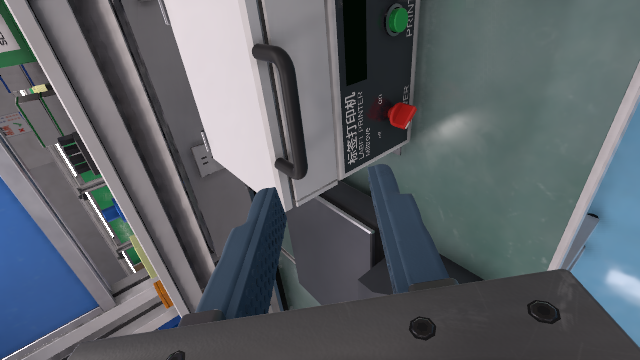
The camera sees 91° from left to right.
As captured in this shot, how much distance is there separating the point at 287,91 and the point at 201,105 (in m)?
0.203

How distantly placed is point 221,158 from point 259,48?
0.696ft

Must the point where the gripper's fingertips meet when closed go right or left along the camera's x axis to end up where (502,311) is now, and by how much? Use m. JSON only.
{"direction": "right", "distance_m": 0.030}

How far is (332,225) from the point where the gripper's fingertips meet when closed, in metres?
0.397

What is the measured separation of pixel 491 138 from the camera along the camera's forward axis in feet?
1.134

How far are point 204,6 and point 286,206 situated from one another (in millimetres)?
195

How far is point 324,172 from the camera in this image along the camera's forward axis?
34.1 centimetres

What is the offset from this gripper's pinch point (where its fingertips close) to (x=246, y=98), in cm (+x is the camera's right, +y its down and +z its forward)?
(-6.8, -7.9, 12.3)

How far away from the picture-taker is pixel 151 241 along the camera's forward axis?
0.575 m

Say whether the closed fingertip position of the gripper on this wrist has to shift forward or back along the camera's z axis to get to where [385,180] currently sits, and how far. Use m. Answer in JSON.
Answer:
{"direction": "back", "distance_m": 0.024}

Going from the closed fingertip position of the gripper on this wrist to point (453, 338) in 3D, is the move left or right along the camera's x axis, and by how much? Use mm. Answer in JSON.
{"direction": "right", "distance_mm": 21}

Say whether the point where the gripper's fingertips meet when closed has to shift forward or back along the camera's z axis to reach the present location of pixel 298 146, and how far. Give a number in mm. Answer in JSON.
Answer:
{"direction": "forward", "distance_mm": 95}

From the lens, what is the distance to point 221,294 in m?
0.096

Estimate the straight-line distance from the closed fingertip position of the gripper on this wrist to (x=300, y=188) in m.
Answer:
0.173

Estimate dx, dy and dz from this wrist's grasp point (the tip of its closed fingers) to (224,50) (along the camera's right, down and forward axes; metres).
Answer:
(-0.086, -0.119, 0.117)

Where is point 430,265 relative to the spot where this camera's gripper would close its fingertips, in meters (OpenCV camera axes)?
(0.028, 0.017, -0.069)

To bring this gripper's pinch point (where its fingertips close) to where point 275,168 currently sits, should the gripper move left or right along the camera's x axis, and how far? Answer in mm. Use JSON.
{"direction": "left", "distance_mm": 45}

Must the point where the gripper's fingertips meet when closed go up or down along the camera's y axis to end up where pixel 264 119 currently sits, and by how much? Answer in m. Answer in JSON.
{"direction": "up", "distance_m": 0.059}

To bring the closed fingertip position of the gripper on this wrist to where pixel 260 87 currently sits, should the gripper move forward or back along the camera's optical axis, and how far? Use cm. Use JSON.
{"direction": "forward", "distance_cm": 10.1}

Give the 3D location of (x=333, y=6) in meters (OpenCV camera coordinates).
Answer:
(0.012, -0.150, 0.270)
